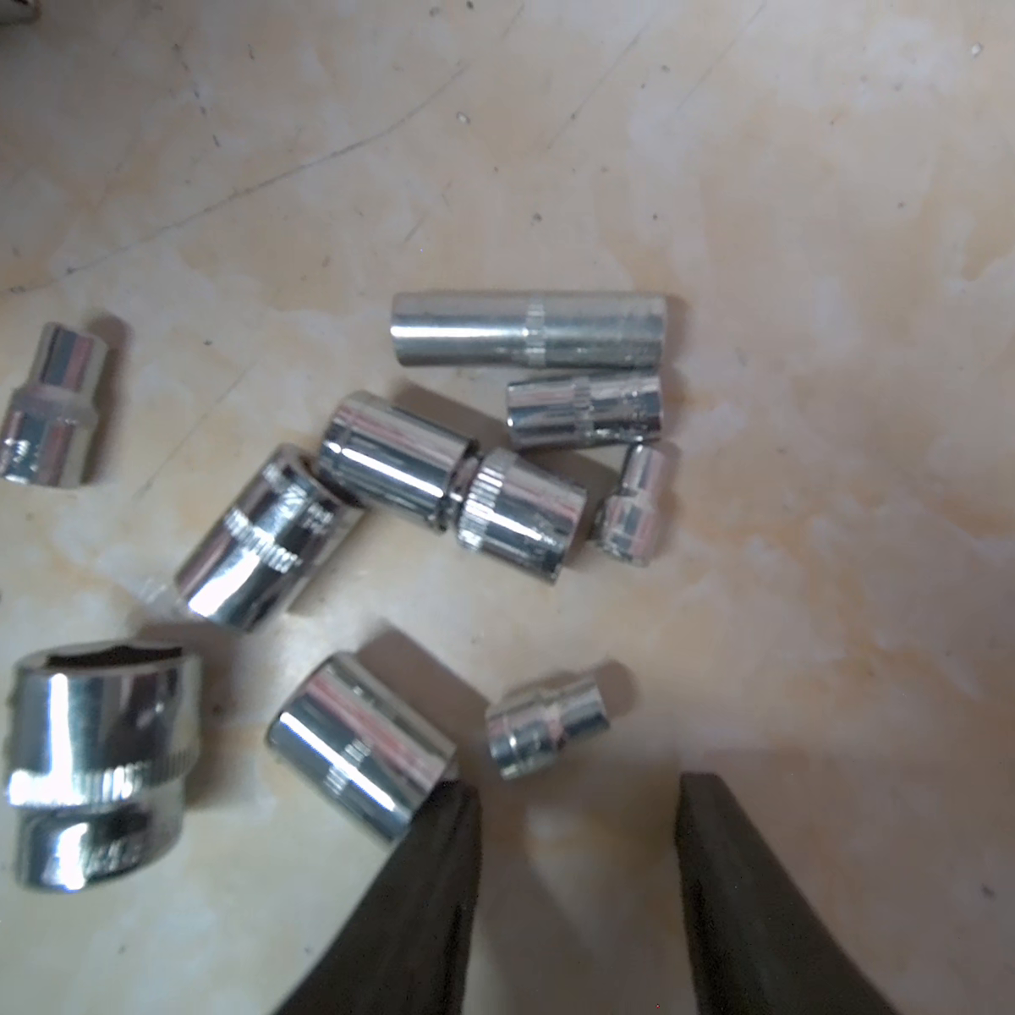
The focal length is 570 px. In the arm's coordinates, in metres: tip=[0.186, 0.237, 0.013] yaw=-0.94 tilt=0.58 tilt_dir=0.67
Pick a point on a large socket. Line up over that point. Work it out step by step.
Large socket: pixel (97, 765)
Going straight down, the gripper lands at: (574, 808)
Offset right in the picture ≈ -0.069 m
Offset up in the picture ≈ 0.012 m
Picture right, in the arm's axes = (cos(yaw), sin(yaw)) = (cos(-0.94), sin(-0.94)) = (0.590, -0.808)
Picture up, in the arm's axes = (-sin(yaw), cos(yaw)) = (0.808, 0.590)
Move = offset right · picture right + offset up · picture up = -0.069 · (0.590, -0.808) + 0.012 · (0.808, 0.590) = (-0.031, 0.063) m
Target = tip + move = (0.186, 0.237) + (-0.031, 0.063) = (0.155, 0.300) m
Distance to move = √((-0.031)² + 0.063²) = 0.070 m
Lined up to begin with (within 0.02 m)? 0.070 ≥ 0.02, so no
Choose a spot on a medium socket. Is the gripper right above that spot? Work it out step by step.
Medium socket: pixel (370, 748)
Going straight down, the gripper lands at: (574, 808)
Offset right in the picture ≈ -0.032 m
Offset up in the picture ≈ 0.012 m
Picture right, in the arm's axes = (cos(yaw), sin(yaw)) = (cos(-0.94), sin(-0.94)) = (0.590, -0.808)
Picture up, in the arm's axes = (-sin(yaw), cos(yaw)) = (0.808, 0.590)
Move = offset right · picture right + offset up · picture up = -0.032 · (0.590, -0.808) + 0.012 · (0.808, 0.590) = (-0.009, 0.033) m
Target = tip + move = (0.186, 0.237) + (-0.009, 0.033) = (0.177, 0.270) m
Distance to move = √((-0.009)² + 0.033²) = 0.034 m
Lined up (within 0.02 m)? 0.034 ≥ 0.02, so no
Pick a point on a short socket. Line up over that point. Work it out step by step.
Short socket: pixel (549, 721)
Going straight down, the gripper lands at: (574, 808)
Offset right in the picture ≈ -0.004 m
Offset up in the picture ≈ 0.015 m
Picture right, in the arm's axes = (cos(yaw), sin(yaw)) = (cos(-0.94), sin(-0.94)) = (0.590, -0.808)
Picture up, in the arm's axes = (-sin(yaw), cos(yaw)) = (0.808, 0.590)
Move = offset right · picture right + offset up · picture up = -0.004 · (0.590, -0.808) + 0.015 · (0.808, 0.590) = (0.010, 0.012) m
Target = tip + move = (0.186, 0.237) + (0.010, 0.012) = (0.196, 0.249) m
Distance to move = √(0.010² + 0.012²) = 0.016 m
Lined up to begin with (within 0.02 m)? 0.016 < 0.02, so yes
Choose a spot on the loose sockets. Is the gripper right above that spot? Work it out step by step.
Loose sockets: pixel (449, 485)
Going straight down, the gripper lands at: (574, 808)
Offset right in the picture ≈ -0.020 m
Offset up in the picture ≈ 0.052 m
Picture right, in the arm's axes = (cos(yaw), sin(yaw)) = (cos(-0.94), sin(-0.94)) = (0.590, -0.808)
Picture up, in the arm's axes = (-sin(yaw), cos(yaw)) = (0.808, 0.590)
Move = offset right · picture right + offset up · picture up = -0.020 · (0.590, -0.808) + 0.052 · (0.808, 0.590) = (0.030, 0.047) m
Target = tip + move = (0.186, 0.237) + (0.030, 0.047) = (0.216, 0.284) m
Distance to move = √(0.030² + 0.047²) = 0.056 m
Lined up (within 0.02 m)? 0.056 ≥ 0.02, so no
